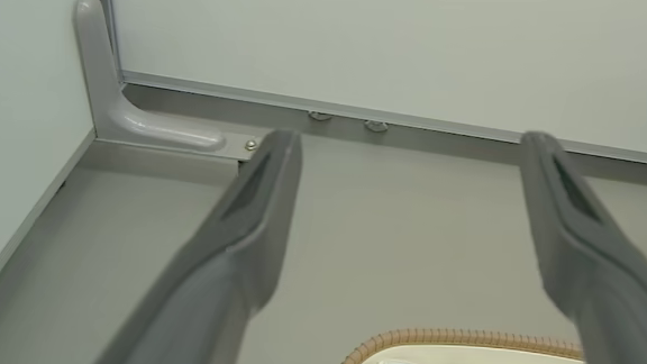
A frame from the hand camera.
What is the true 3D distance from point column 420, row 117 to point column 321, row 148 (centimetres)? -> 17.5 cm.
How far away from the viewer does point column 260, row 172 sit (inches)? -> 4.1 in.
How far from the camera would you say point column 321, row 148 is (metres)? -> 0.921 m.
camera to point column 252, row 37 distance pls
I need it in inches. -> 31.9 in.
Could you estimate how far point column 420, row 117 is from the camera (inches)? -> 33.9 in.
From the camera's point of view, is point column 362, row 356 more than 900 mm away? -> No.
